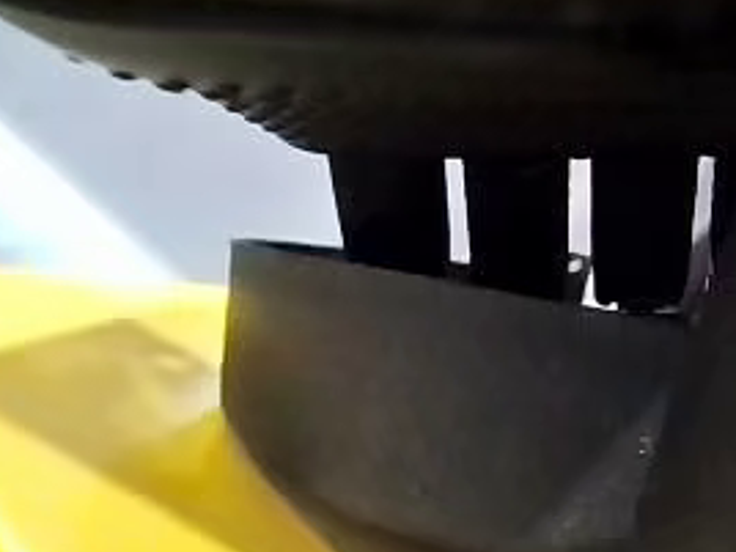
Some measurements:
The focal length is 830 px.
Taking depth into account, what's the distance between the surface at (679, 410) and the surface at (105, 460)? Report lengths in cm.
9.7 centimetres.
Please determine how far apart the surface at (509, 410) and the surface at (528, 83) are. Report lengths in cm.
4.4 centimetres.
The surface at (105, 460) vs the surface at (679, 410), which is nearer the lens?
The surface at (679, 410).
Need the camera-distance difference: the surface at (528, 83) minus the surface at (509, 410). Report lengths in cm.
-3.2 centimetres.
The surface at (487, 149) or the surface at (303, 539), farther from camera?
The surface at (303, 539).
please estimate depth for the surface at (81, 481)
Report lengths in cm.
13.4 centimetres.
